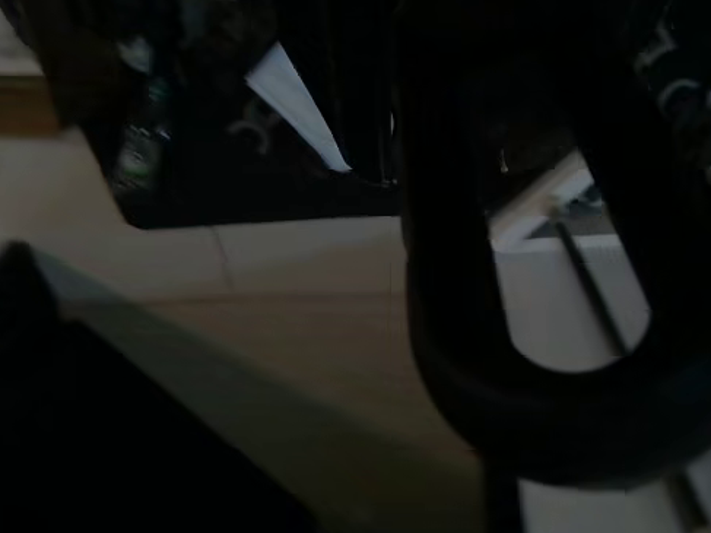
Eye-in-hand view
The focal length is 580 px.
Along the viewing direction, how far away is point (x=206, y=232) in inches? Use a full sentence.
Point (x=206, y=232) sits 36.2 inches from the camera.

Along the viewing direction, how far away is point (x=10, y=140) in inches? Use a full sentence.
Point (x=10, y=140) sits 33.8 inches from the camera.

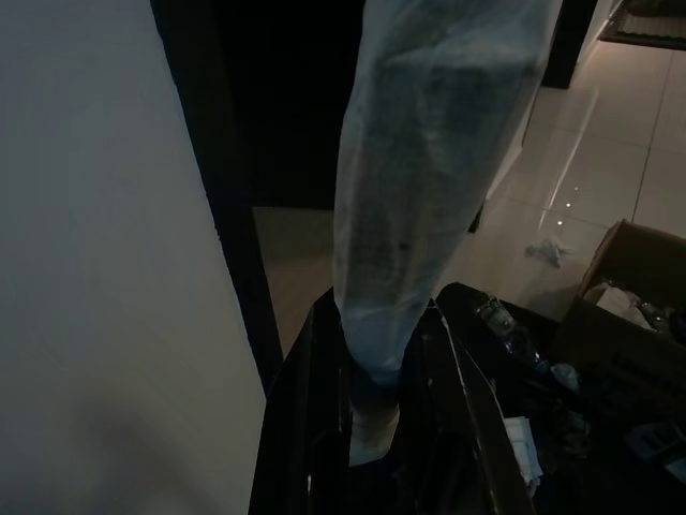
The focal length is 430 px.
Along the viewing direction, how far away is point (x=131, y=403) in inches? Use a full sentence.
Point (x=131, y=403) sits 11.5 inches from the camera.

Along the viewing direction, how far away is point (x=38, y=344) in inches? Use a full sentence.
Point (x=38, y=344) sits 8.6 inches from the camera.

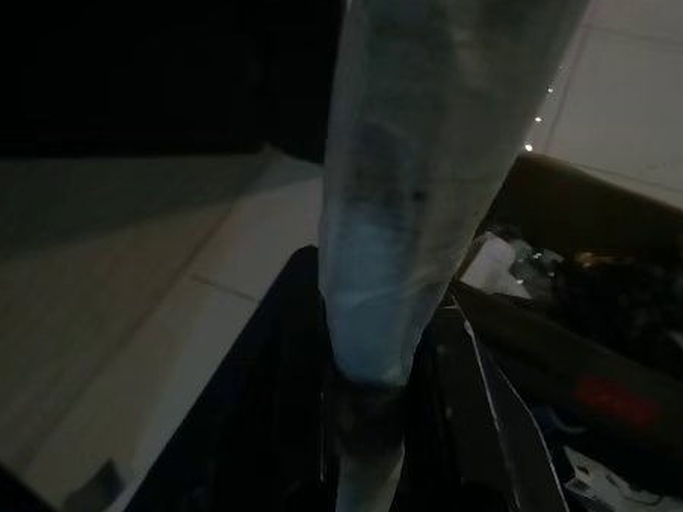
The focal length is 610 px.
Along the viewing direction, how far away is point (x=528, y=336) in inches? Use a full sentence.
Point (x=528, y=336) sits 30.2 inches from the camera.

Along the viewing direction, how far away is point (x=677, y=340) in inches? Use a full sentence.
Point (x=677, y=340) sits 31.4 inches from the camera.

